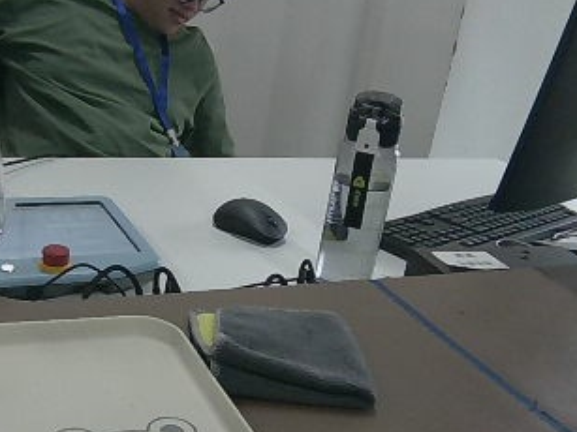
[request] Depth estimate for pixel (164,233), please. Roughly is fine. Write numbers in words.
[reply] One hundred sixteen centimetres
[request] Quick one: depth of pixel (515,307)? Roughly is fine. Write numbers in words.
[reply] Eighty-four centimetres
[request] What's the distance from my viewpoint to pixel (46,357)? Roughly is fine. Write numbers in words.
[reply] Sixty centimetres
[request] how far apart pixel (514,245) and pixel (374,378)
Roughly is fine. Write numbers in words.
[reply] Fifty-five centimetres
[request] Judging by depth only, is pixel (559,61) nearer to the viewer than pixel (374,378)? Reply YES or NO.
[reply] NO
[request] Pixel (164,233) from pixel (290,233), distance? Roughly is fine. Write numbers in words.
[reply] Nineteen centimetres
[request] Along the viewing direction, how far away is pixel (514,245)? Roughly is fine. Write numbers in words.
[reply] One hundred fifteen centimetres
